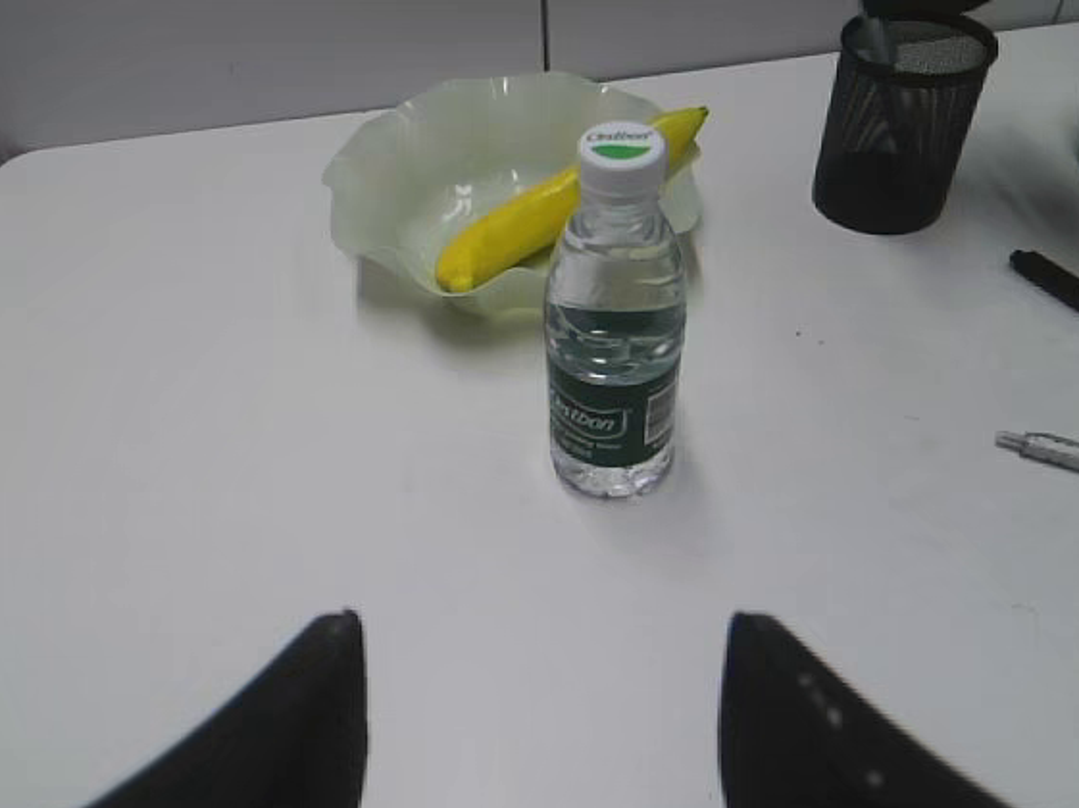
closer to camera: the upright bottle or the bench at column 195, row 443?
A) the upright bottle
B) the bench

A

Check whether the width of the upright bottle is under 4 centimeters.
A) No
B) Yes

A

Tell me how far into the scene the banana sits, measured from the camera.
A) 76.2 centimeters
B) 53.7 centimeters

B

From where this photo was taken, how far away is the plate?
A) 34.4 centimeters
B) 58.6 centimeters

B

